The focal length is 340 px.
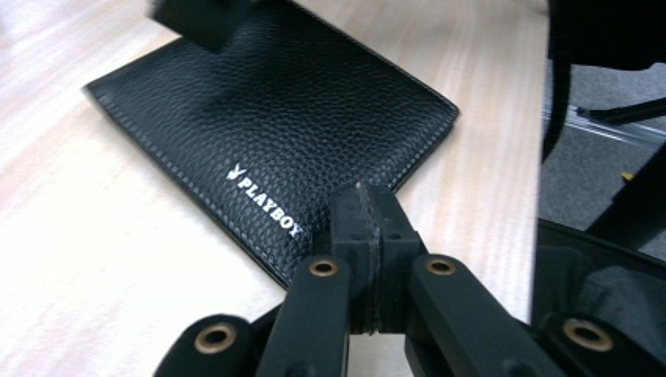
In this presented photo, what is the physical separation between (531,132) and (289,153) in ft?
0.38

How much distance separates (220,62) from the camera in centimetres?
15.6

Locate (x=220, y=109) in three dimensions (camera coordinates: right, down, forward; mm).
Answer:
(-47, -33, 142)

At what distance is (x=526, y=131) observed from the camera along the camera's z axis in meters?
0.16

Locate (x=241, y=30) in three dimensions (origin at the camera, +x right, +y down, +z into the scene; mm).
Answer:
(-46, -78, 168)

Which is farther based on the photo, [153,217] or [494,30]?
[494,30]

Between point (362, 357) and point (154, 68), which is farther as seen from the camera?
point (154, 68)

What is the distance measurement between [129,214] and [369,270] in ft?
0.32

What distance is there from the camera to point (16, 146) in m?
0.14

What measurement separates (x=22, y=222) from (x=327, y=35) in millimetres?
147

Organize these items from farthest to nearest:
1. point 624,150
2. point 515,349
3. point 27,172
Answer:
point 624,150, point 27,172, point 515,349

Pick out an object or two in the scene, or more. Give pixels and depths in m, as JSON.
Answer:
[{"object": "black leather wallet", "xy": [267, 118], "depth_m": 0.141}]

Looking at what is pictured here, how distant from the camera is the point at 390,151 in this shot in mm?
138

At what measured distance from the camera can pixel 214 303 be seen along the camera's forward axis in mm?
109

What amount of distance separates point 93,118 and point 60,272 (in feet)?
0.23

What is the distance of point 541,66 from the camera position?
190mm

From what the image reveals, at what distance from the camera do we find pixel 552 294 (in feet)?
0.75

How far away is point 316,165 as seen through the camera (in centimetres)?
12.2
